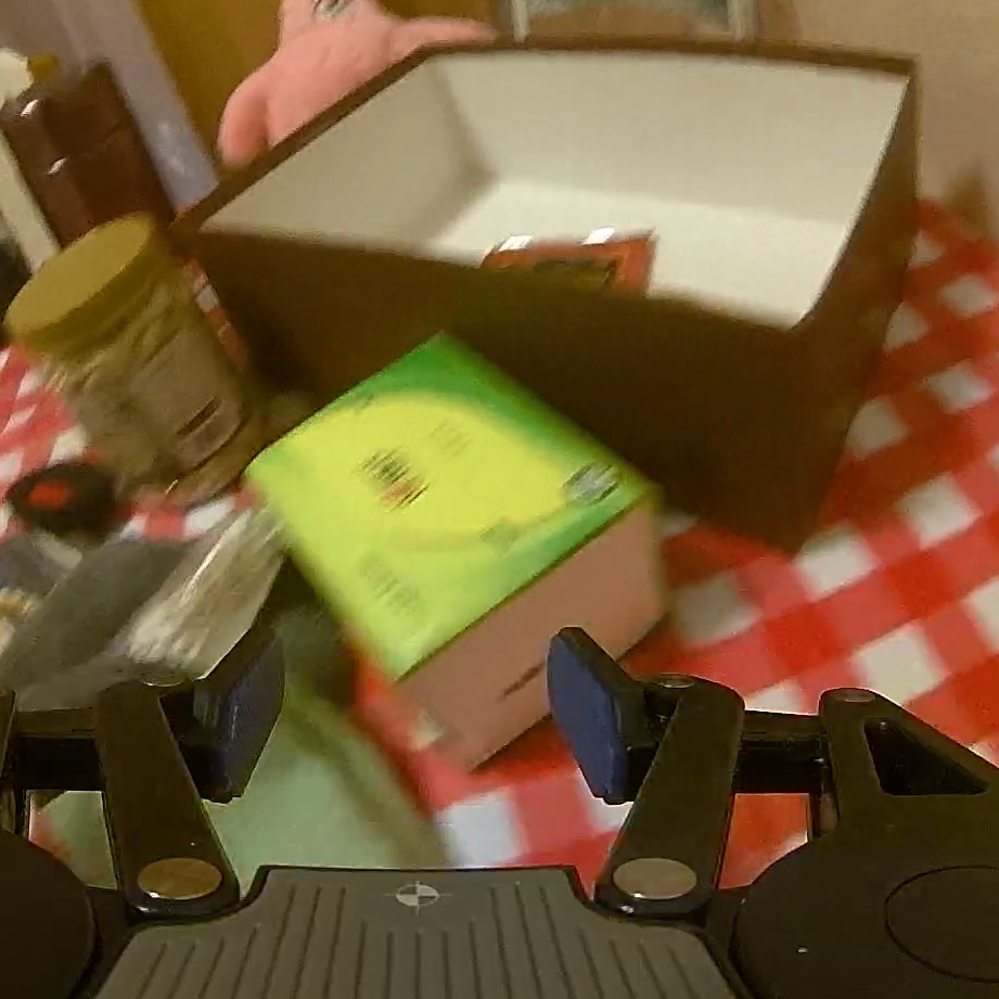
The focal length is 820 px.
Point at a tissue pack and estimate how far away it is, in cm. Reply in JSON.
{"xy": [451, 502], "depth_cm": 26.1}
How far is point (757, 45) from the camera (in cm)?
38.3
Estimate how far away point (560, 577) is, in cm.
24.2
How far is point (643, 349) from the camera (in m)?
0.27
